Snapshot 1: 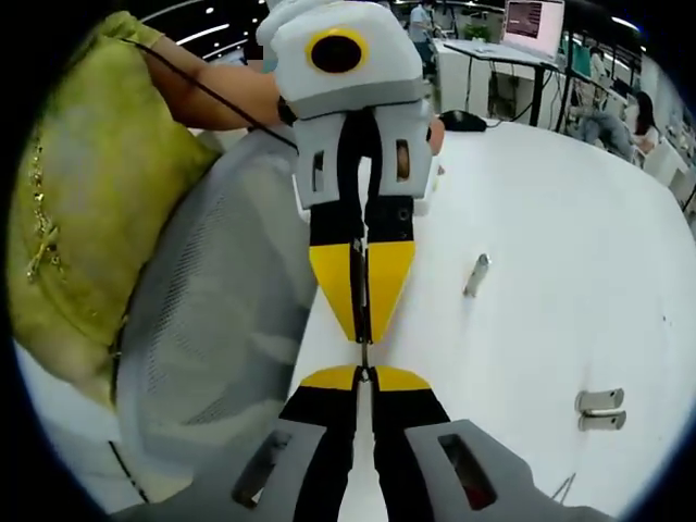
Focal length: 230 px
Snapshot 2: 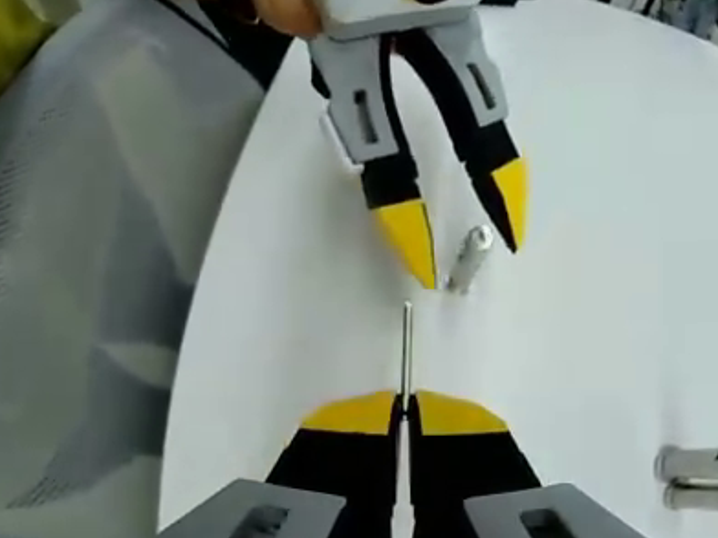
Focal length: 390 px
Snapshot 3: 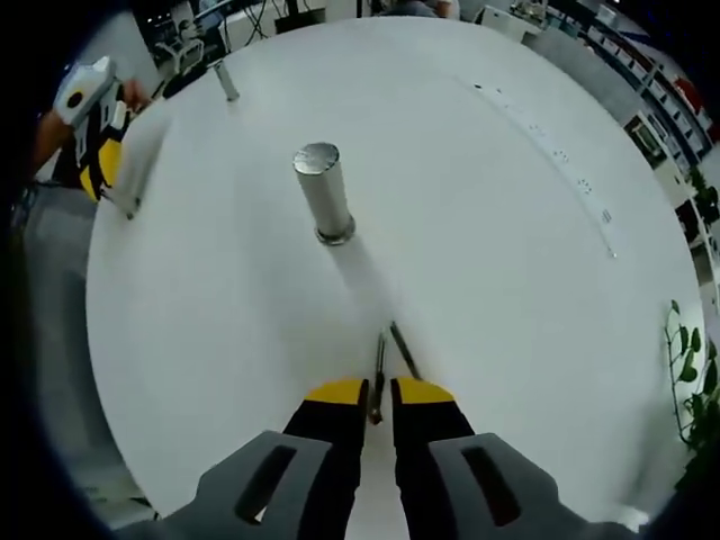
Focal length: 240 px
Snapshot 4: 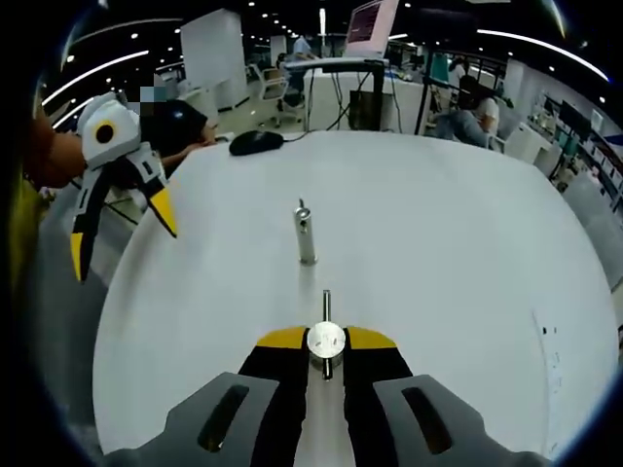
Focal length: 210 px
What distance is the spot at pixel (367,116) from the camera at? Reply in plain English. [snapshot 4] The image puts the spot at pixel (367,116) at a depth of 1899 mm.
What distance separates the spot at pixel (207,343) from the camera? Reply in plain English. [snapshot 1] The distance between the lens and the spot at pixel (207,343) is 178 mm.
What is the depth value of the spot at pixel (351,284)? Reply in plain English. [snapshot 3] Along the camera's viewing axis, the spot at pixel (351,284) is 139 mm out.
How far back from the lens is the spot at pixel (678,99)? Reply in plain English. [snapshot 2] The scene depth at the spot at pixel (678,99) is 299 mm.
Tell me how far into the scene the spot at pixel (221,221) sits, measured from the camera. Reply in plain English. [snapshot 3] As far as I can tell, the spot at pixel (221,221) is 152 mm from the camera.
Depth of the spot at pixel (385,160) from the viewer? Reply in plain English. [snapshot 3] The spot at pixel (385,160) has a depth from the camera of 167 mm.
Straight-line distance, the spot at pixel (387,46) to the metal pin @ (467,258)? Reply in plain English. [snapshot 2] The spot at pixel (387,46) and the metal pin @ (467,258) are 116 mm apart.
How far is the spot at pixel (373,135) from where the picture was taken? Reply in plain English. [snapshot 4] The distance from the camera to the spot at pixel (373,135) is 410 mm.
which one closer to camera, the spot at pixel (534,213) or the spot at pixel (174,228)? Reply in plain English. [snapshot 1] In the depth comparison of the spot at pixel (534,213) and the spot at pixel (174,228), the closer one is the spot at pixel (174,228).
